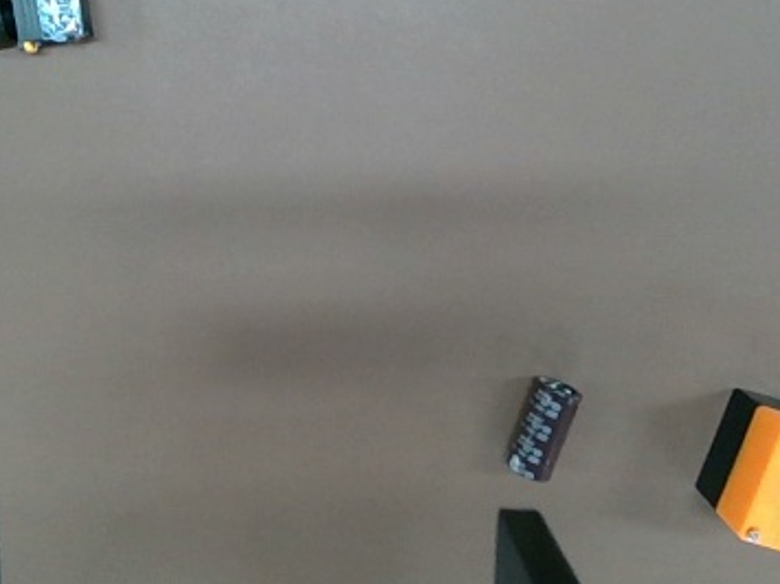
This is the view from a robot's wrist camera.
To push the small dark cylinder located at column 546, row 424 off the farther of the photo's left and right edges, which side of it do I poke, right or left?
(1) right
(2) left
(1) right
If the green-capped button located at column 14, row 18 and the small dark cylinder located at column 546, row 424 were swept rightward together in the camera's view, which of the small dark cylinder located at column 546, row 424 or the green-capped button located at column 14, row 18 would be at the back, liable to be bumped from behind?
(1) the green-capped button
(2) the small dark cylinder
(1) the green-capped button
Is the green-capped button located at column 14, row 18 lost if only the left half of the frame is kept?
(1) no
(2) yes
(1) no
